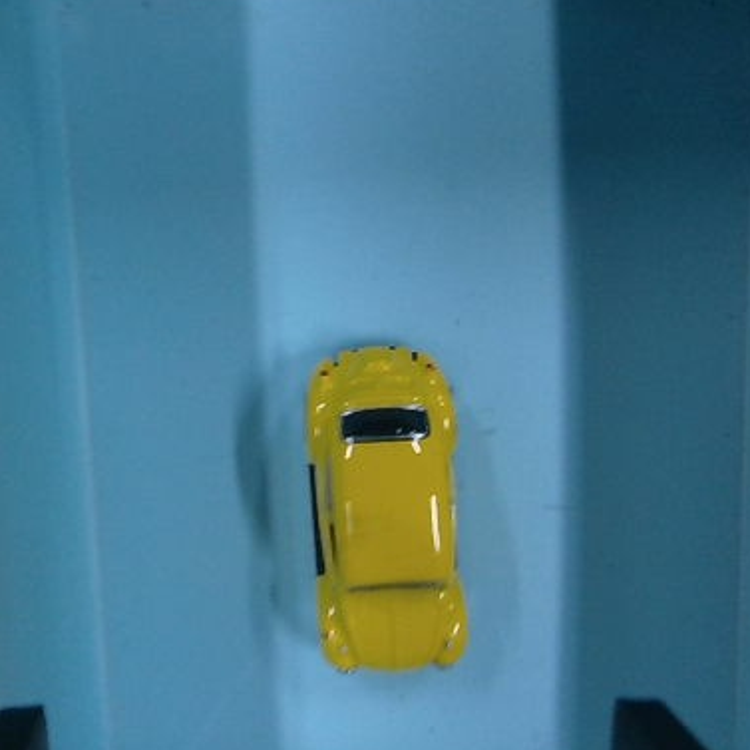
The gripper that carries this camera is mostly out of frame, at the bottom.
Q: Does the yellow beetle car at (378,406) lie closer than 70 mm to the tips of the claw?
A: No.
